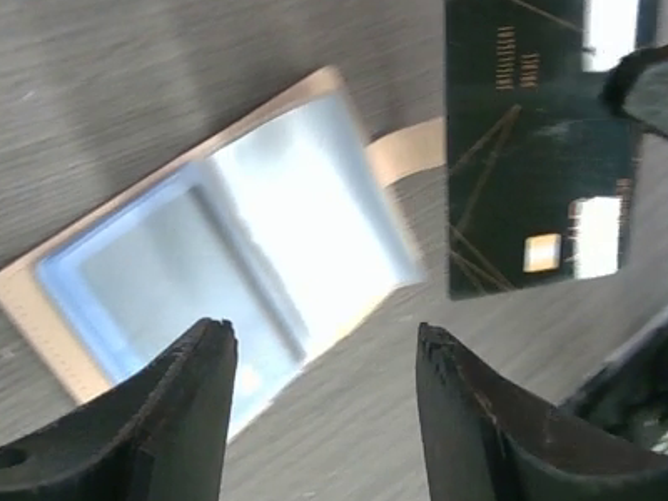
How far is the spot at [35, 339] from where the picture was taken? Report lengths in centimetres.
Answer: Approx. 21.7 cm
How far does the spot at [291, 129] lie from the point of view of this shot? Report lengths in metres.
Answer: Approx. 0.267 m
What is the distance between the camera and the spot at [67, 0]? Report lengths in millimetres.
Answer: Approx. 221 mm
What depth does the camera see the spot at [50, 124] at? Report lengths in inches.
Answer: Approx. 8.6 in
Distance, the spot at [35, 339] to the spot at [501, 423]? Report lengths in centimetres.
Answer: Approx. 17.9 cm
